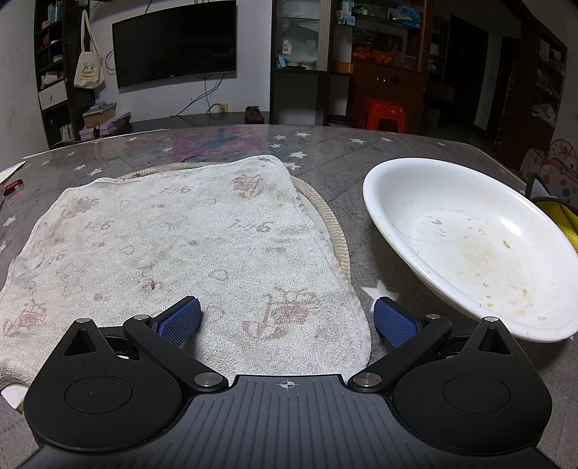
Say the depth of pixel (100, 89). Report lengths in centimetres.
Estimated at 164.6 cm.
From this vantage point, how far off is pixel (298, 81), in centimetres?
Roughly 175.4 cm.
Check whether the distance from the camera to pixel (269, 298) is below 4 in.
No
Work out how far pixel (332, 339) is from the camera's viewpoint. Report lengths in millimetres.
That's 137 mm.
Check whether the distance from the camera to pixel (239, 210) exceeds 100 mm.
Yes
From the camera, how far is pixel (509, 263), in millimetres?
That's 182 mm.
